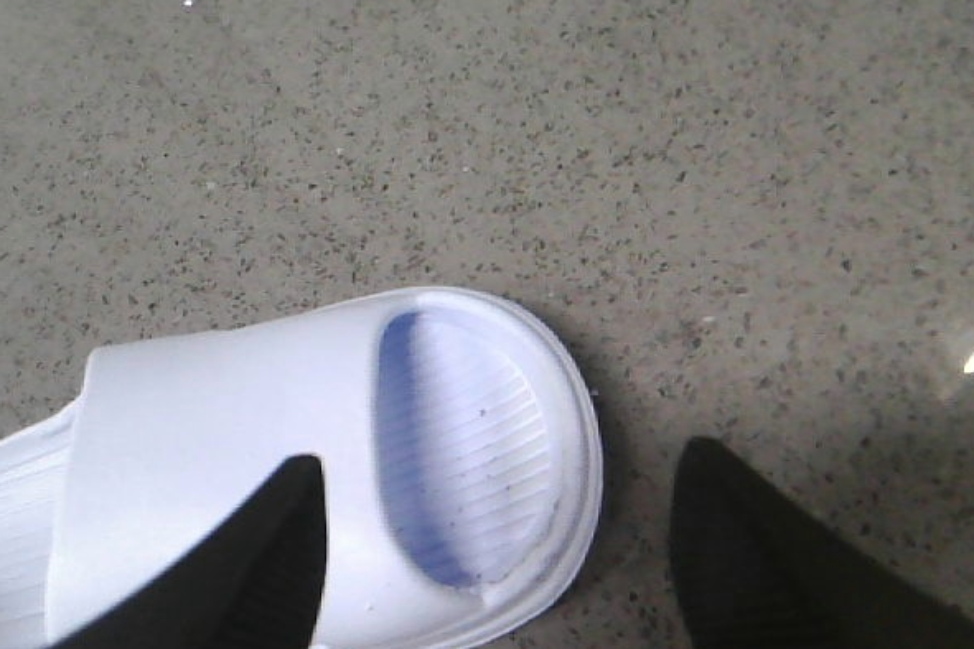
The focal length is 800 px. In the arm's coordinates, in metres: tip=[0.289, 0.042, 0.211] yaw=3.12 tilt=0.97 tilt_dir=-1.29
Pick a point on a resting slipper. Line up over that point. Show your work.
Resting slipper: at (216, 419)
Where the gripper would land: (662, 603)
Gap right in the picture ≈ -0.091 m
Gap up in the picture ≈ 0.043 m
Picture right, in the arm's axes = (cos(yaw), sin(yaw)) = (cos(3.12), sin(3.12)) = (-1.000, 0.022)
Picture up, in the arm's axes = (-sin(yaw), cos(yaw)) = (-0.022, -1.000)
Move = gap right × picture right + gap up × picture up = -0.091 × (-1.000, 0.022) + 0.043 × (-0.022, -1.000) = (0.090, -0.045) m
New position = tip + move = (0.289, 0.042) + (0.090, -0.045) = (0.379, -0.003) m
Length of the move = √(0.090² + (-0.045)²) = 0.101 m
Lined up already (within 0.02 m)? 0.101 ≥ 0.02, so no
